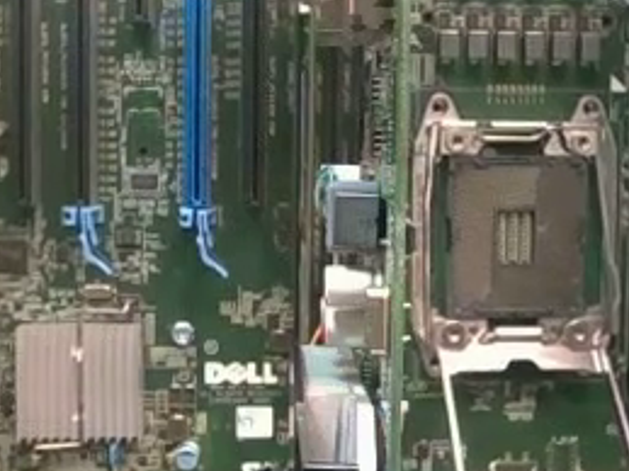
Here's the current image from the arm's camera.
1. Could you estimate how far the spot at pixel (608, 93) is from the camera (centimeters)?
35.3 centimeters
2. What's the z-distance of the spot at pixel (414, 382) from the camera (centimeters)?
35.4 centimeters
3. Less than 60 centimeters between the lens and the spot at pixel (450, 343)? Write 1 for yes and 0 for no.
1
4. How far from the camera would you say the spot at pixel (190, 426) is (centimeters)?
34.9 centimeters
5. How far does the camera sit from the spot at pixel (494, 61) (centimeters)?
34.9 centimeters
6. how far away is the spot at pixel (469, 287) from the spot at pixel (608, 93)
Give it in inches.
3.5 inches
